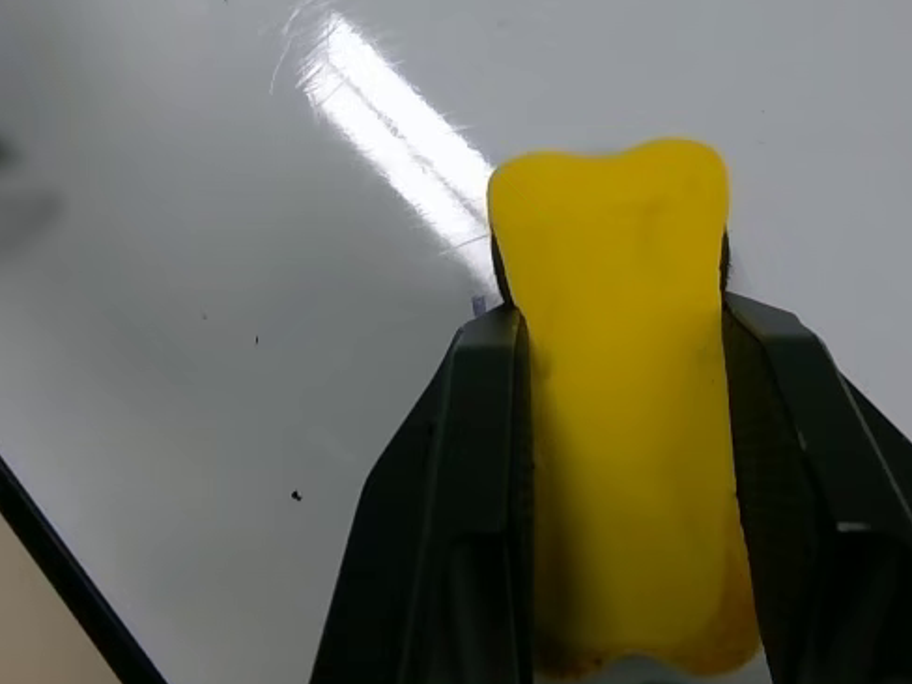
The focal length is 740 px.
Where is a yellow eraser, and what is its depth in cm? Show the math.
Location: (608, 240)
Opposite edges: (605, 155), (639, 653)
Size in pixels = sqrt((639 - 605)^2 + (653 - 155)^2) = 499 px
True size ≈ 6.4 cm
Depth = focal length * true size / size in pixels = 740 * 6.4 / 499 = 9.5 cm
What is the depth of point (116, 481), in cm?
10.8
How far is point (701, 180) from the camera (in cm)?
10.4
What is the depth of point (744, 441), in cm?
8.4
